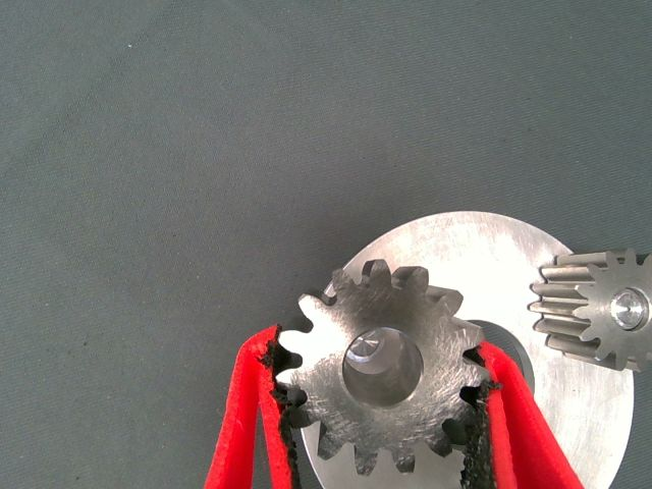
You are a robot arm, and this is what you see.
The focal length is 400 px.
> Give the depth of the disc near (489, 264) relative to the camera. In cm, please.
14.9 centimeters
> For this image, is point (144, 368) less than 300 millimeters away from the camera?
yes
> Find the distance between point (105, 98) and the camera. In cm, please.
14.6 centimeters
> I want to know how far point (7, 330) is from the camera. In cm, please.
13.6 centimeters
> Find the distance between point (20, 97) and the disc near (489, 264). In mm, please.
183 millimeters
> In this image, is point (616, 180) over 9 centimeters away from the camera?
yes
